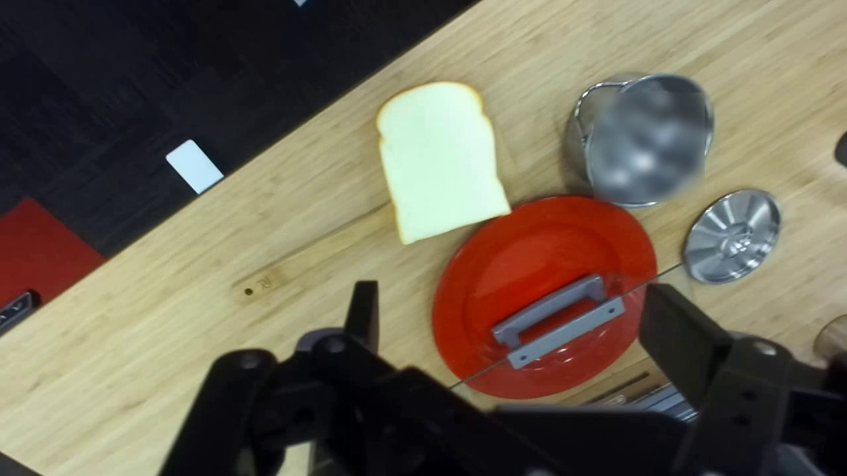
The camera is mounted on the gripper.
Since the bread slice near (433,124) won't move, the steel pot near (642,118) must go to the left in the image to meet it.
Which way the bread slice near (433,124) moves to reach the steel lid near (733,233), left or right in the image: right.
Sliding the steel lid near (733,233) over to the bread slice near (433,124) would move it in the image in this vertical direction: up.
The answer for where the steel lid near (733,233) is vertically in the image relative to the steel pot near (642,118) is down.
